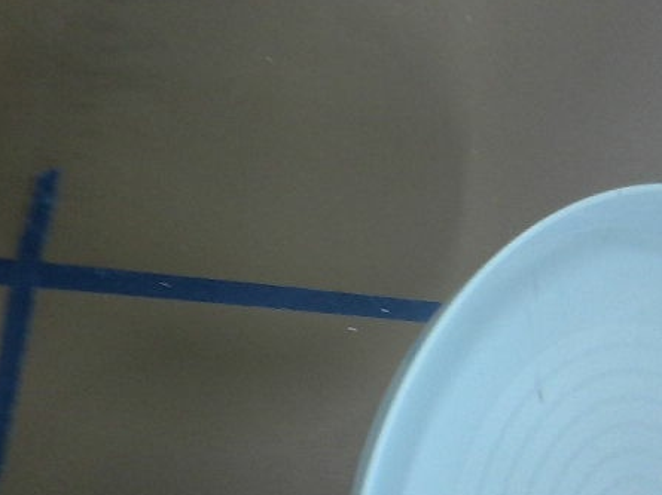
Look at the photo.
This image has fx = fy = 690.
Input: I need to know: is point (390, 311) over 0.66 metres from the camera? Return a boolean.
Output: false
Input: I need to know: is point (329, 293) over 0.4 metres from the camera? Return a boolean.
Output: false
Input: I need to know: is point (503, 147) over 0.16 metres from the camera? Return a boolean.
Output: true
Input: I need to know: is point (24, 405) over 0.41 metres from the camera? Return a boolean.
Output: false
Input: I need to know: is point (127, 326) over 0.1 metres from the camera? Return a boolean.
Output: true
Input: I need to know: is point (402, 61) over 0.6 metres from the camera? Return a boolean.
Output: false
